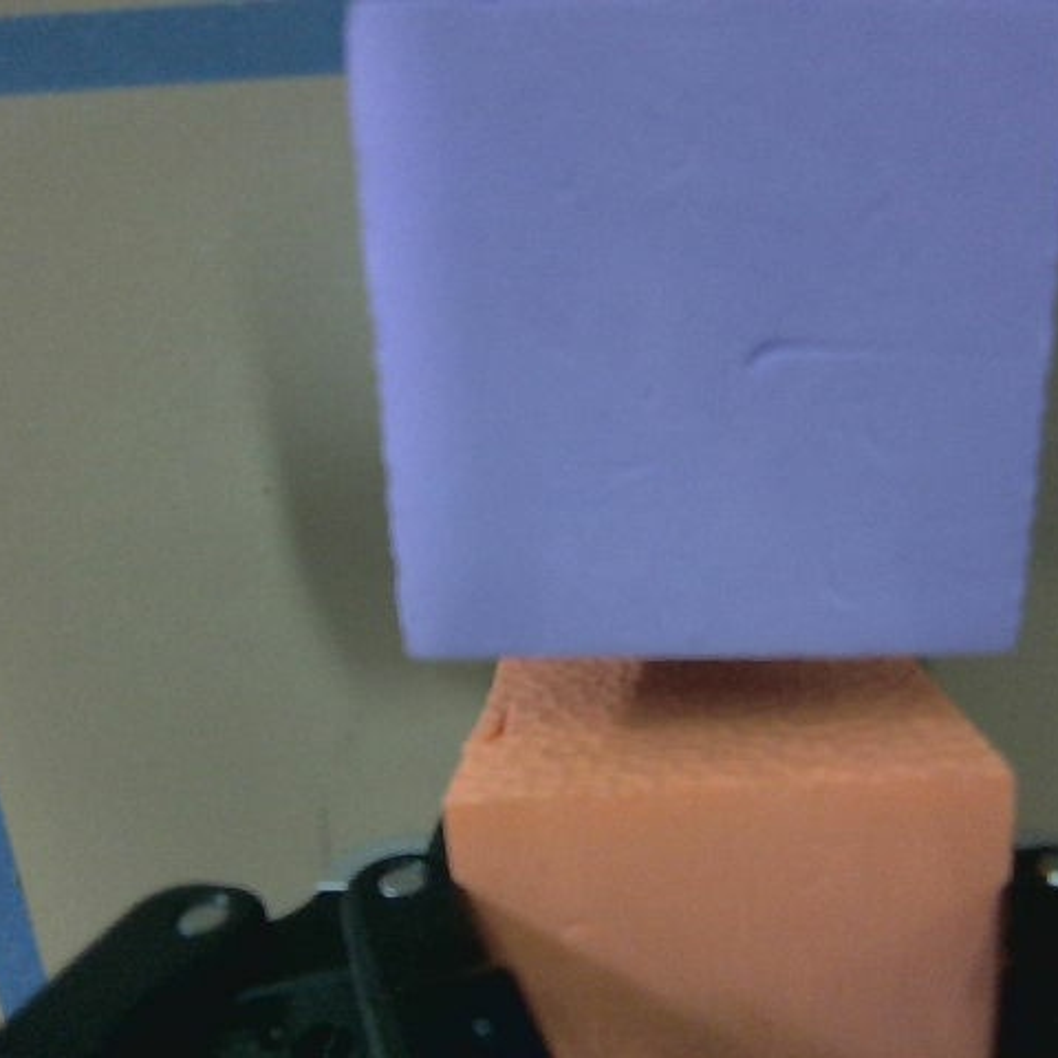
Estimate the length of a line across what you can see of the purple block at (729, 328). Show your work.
Physical size ~ 6.0 cm
Edge pixels: (378, 328), (1052, 328)
Size in the image = 1052 - 378 = 674 px
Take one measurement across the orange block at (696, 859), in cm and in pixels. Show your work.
Physical size ~ 5.6 cm
Edge pixels: (452, 859), (1010, 859)
Size in the image = 1010 - 452 = 558 px
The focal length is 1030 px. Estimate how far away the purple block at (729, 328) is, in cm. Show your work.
Distance = focal length * physical size / size in the image = 1030 * 6.0 / 674 = 9.2 cm
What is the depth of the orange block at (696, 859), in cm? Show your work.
Distance = focal length * physical size / size in the image = 1030 * 5.6 / 558 = 10.3 cm
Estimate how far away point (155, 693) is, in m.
0.168
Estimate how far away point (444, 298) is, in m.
0.090
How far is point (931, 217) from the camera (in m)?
0.088
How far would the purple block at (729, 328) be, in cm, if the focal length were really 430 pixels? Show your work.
Distance = focal length * physical size / size in the image = 430 * 6.0 / 674 = 3.8 cm
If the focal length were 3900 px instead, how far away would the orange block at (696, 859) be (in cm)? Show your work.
Distance = focal length * physical size / size in the image = 3900 * 5.6 / 558 = 39.1 cm
